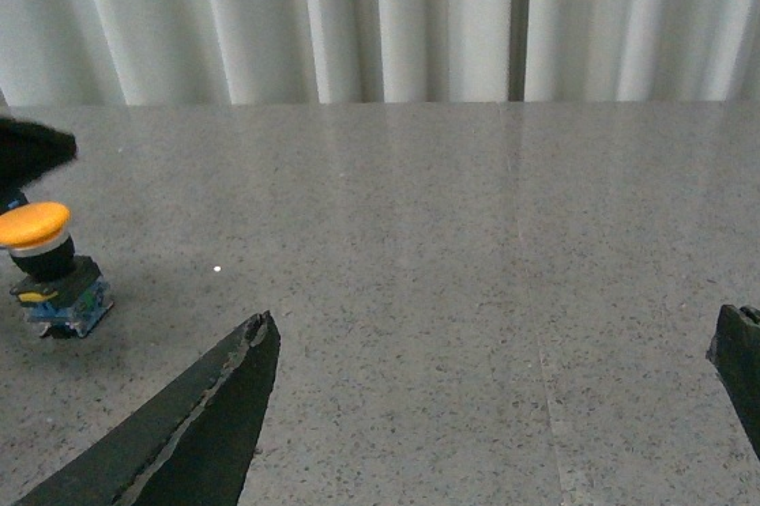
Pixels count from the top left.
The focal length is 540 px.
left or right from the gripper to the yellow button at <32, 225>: left
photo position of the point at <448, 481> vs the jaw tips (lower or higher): lower
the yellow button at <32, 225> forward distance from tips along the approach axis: 173 mm
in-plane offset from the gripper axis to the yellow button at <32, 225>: left: 230 mm and down: 87 mm
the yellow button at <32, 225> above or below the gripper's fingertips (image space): above
